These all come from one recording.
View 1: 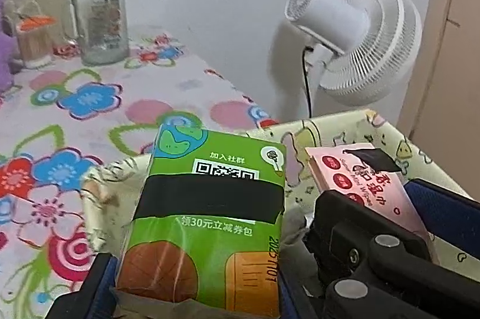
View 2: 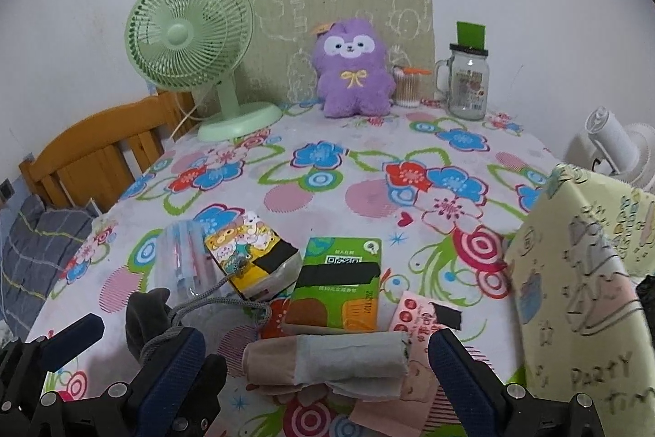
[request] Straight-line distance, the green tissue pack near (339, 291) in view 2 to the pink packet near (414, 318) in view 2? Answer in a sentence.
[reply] The distance of the green tissue pack near (339, 291) in view 2 from the pink packet near (414, 318) in view 2 is about 5.0 centimeters.
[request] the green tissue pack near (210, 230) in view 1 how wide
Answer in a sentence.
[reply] The green tissue pack near (210, 230) in view 1 is approximately 4.8 centimeters in width.
